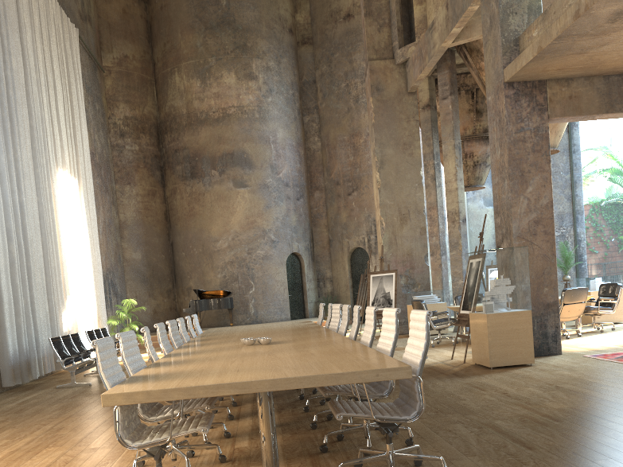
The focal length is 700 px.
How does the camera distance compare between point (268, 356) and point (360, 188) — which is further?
point (360, 188)

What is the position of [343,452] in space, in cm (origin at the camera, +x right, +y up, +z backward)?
(24, -159, -495)

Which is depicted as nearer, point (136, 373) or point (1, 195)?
point (136, 373)

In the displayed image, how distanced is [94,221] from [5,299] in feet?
24.5

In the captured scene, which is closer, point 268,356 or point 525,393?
point 268,356

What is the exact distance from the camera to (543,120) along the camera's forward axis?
1021 centimetres

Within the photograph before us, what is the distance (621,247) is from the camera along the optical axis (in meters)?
34.0

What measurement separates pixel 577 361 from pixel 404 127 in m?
9.25

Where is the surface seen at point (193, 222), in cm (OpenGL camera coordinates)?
(-392, 35, -2356)

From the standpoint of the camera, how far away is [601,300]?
13.5 m

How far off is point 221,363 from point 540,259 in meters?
6.63

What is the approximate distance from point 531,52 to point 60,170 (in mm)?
10820

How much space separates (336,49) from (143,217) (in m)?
8.57

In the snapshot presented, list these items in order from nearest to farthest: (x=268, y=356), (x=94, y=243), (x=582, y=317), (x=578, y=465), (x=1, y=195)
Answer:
(x=578, y=465)
(x=268, y=356)
(x=1, y=195)
(x=582, y=317)
(x=94, y=243)

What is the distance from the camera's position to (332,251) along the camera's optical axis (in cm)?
2512

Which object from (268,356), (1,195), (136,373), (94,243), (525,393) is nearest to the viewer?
(136,373)

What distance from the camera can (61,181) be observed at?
52.5 feet

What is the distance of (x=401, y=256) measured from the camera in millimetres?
16932

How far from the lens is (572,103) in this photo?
1025 cm

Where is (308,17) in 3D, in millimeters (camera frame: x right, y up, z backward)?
(-125, 7409, -25995)

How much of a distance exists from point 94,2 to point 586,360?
65.1 ft

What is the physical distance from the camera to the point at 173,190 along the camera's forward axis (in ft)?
79.7

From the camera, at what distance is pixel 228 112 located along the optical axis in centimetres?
2349
